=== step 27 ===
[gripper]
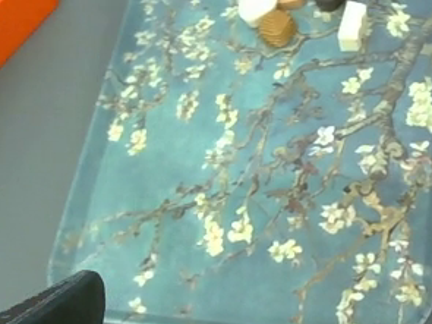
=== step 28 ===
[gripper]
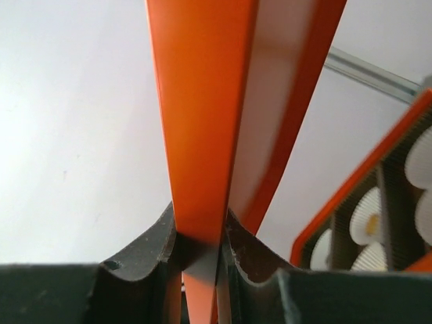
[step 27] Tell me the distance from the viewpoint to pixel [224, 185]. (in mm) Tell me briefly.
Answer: I'd say 456 millimeters.
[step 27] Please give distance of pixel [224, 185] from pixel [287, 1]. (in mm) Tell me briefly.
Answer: I get 170 millimeters.
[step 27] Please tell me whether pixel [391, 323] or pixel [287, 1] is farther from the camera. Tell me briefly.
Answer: pixel [287, 1]
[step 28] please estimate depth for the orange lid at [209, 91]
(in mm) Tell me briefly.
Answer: Depth: 66 millimeters.
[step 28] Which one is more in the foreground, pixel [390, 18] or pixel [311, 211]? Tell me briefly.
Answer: Pixel [390, 18], by the look of it.
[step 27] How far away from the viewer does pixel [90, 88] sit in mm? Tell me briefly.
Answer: Looks like 579 millimeters.
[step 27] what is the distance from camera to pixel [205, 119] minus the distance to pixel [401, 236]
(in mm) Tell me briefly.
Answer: Pixel [205, 119] is farther by 117 millimeters.
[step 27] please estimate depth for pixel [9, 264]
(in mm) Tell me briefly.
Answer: Roughly 524 millimeters from the viewpoint.
